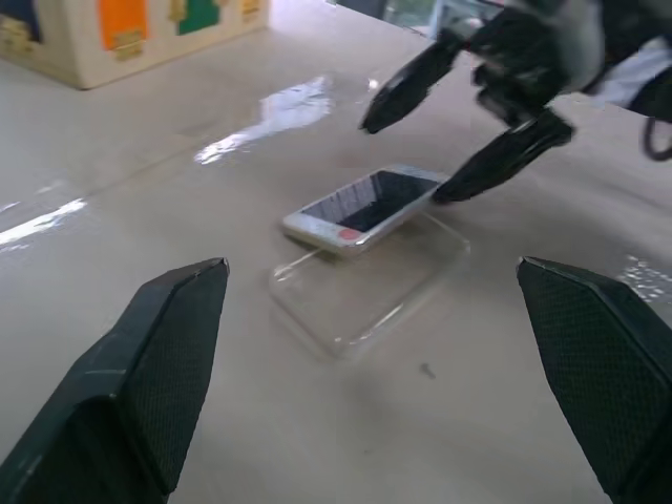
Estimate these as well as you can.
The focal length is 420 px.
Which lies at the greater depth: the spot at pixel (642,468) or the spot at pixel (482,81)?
The spot at pixel (482,81).
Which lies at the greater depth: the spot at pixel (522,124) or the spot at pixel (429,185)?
The spot at pixel (429,185).
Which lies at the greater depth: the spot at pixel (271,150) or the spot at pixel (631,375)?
The spot at pixel (271,150).
